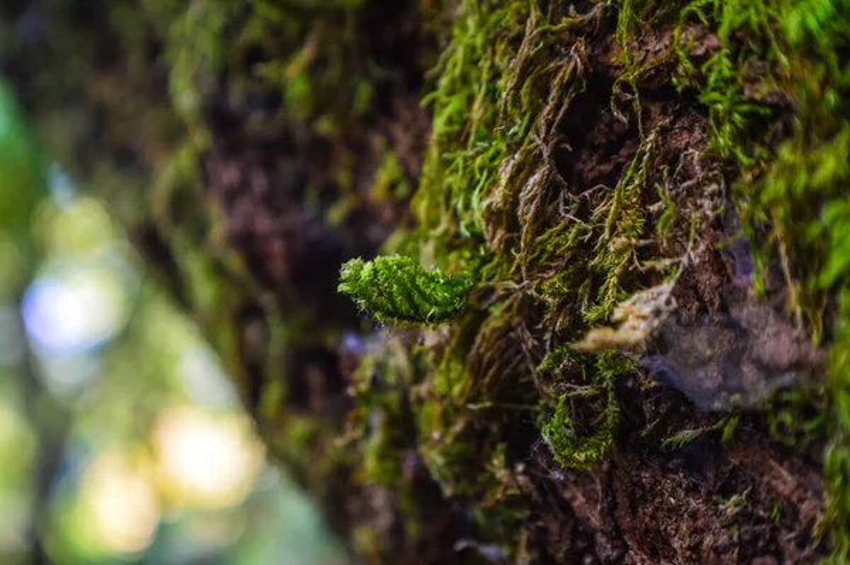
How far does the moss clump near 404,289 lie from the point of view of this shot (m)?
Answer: Roughly 0.16 m.
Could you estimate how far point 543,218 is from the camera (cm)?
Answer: 17 cm or so.
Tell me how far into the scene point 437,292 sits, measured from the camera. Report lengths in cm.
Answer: Maybe 17 cm.
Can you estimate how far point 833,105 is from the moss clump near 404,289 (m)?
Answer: Somewhere around 0.08 m.
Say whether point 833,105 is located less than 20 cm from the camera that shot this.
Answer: Yes
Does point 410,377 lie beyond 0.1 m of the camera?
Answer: Yes
